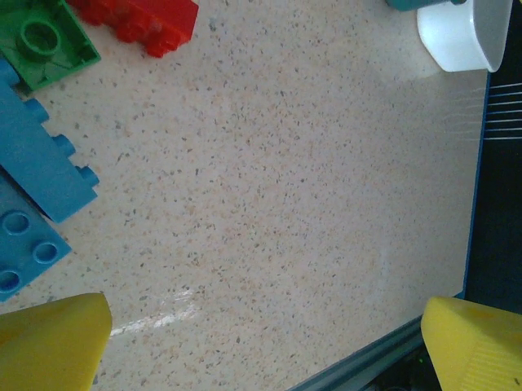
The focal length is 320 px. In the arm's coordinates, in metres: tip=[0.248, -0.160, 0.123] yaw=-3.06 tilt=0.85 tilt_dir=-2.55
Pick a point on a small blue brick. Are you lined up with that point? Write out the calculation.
Small blue brick: pixel (31, 246)
Spot straight below the gripper: (122, 243)
Error right in the picture ≈ -0.043 m
Error up in the picture ≈ 0.011 m
Picture right, in the arm's axes = (cos(yaw), sin(yaw)) = (cos(-3.06), sin(-3.06)) = (-0.997, -0.082)
Picture up, in the arm's axes = (-sin(yaw), cos(yaw)) = (0.082, -0.997)
Move = error right · picture right + error up · picture up = -0.043 · (-0.997, -0.082) + 0.011 · (0.082, -0.997) = (0.044, -0.007) m
Goal = tip + move = (0.248, -0.160) + (0.044, -0.007) = (0.292, -0.167) m
Distance to move = √(0.044² + (-0.007)²) = 0.045 m
Lined up (within 0.02 m)? 0.045 ≥ 0.02, so no
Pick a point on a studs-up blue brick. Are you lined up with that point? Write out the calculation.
Studs-up blue brick: pixel (33, 156)
Spot straight below the gripper: (122, 243)
Error right in the picture ≈ -0.042 m
Error up in the picture ≈ 0.047 m
Picture right, in the arm's axes = (cos(yaw), sin(yaw)) = (cos(-3.06), sin(-3.06)) = (-0.997, -0.082)
Picture up, in the arm's axes = (-sin(yaw), cos(yaw)) = (0.082, -0.997)
Move = error right · picture right + error up · picture up = -0.042 · (-0.997, -0.082) + 0.047 · (0.082, -0.997) = (0.046, -0.043) m
Goal = tip + move = (0.248, -0.160) + (0.046, -0.043) = (0.294, -0.203) m
Distance to move = √(0.046² + (-0.043)²) = 0.063 m
Lined up (within 0.02 m)? 0.063 ≥ 0.02, so no
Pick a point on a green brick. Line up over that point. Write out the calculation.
Green brick: pixel (46, 45)
Spot straight below the gripper: (122, 243)
Error right in the picture ≈ -0.034 m
Error up in the picture ≈ 0.093 m
Picture right, in the arm's axes = (cos(yaw), sin(yaw)) = (cos(-3.06), sin(-3.06)) = (-0.997, -0.082)
Picture up, in the arm's axes = (-sin(yaw), cos(yaw)) = (0.082, -0.997)
Move = error right · picture right + error up · picture up = -0.034 · (-0.997, -0.082) + 0.093 · (0.082, -0.997) = (0.042, -0.090) m
Goal = tip + move = (0.248, -0.160) + (0.042, -0.090) = (0.290, -0.250) m
Distance to move = √(0.042² + (-0.090)²) = 0.099 m
Lined up already (within 0.02 m)? 0.099 ≥ 0.02, so no
